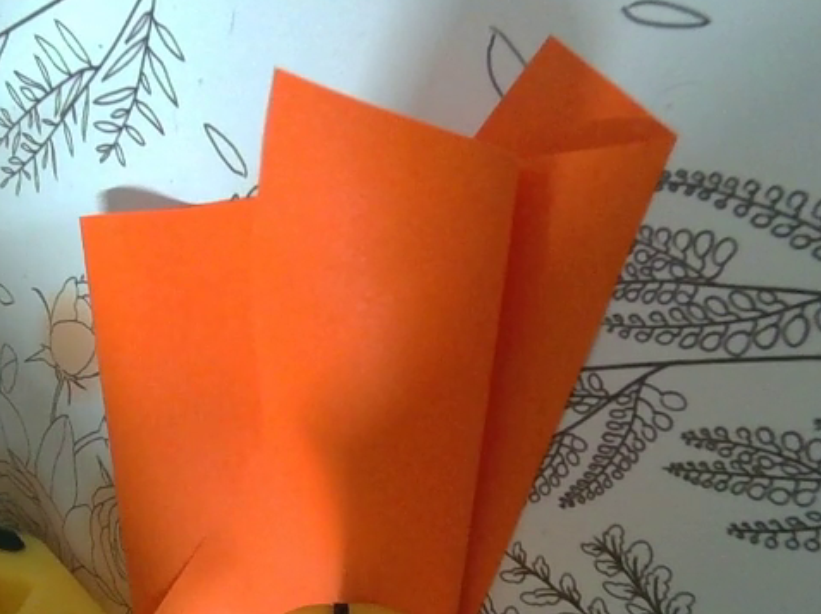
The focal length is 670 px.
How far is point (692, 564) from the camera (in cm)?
6.8
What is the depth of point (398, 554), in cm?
8.4
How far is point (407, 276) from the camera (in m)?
0.073
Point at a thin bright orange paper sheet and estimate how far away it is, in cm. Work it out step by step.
Pixel: (341, 353)
Opposite edges: (373, 107), (406, 613)
Apparent size = √((406 - 373)² + (613 - 107)²) = 507 px
Physical size ≈ 6.1 cm
Depth = focal length × physical size / apparent size = 670 × 6.1 / 507 = 8.1 cm
